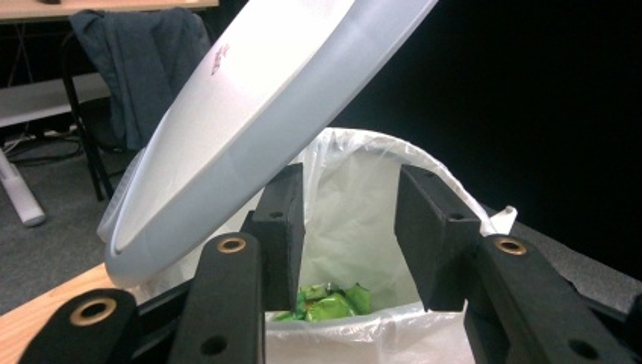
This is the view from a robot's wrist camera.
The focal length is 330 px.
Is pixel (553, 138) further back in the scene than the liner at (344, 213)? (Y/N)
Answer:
Y
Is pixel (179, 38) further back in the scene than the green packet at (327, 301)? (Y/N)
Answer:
Y
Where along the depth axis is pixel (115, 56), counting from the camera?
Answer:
801 mm
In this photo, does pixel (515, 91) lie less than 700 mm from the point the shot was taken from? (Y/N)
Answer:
N
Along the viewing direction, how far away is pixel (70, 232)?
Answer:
1271 mm
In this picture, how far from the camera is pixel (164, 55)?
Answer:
879 mm
